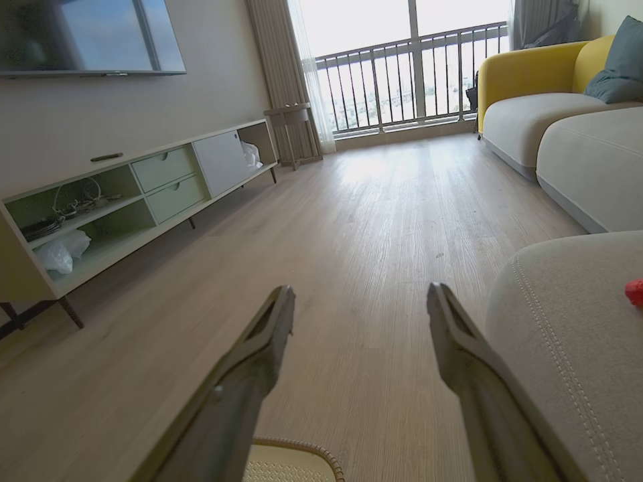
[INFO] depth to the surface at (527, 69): 2281 millimeters
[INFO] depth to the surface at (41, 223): 1290 millimeters
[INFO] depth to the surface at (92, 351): 1123 millimeters
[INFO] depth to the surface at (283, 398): 749 millimeters
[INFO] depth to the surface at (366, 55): 3537 millimeters
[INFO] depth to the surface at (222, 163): 2047 millimeters
